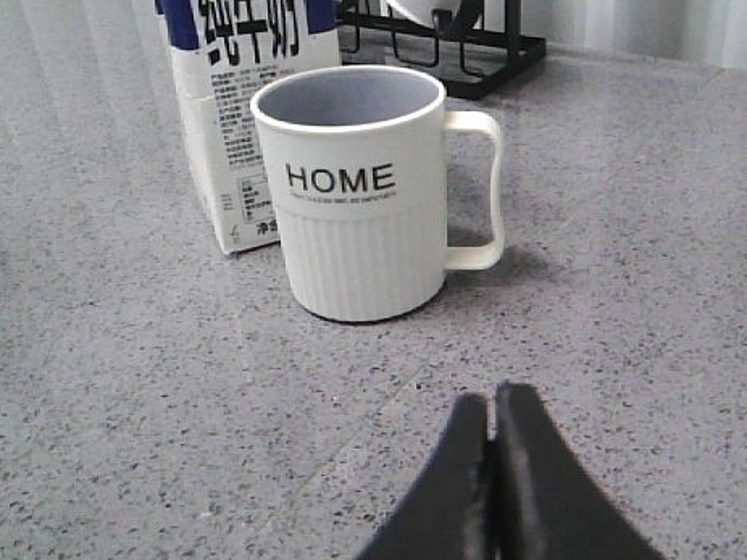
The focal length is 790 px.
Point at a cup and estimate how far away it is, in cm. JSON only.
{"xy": [352, 136], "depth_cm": 30.7}
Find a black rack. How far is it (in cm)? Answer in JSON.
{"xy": [475, 60], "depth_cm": 68.4}
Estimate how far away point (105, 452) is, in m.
0.296
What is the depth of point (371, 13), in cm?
76.9
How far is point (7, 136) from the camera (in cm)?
56.4
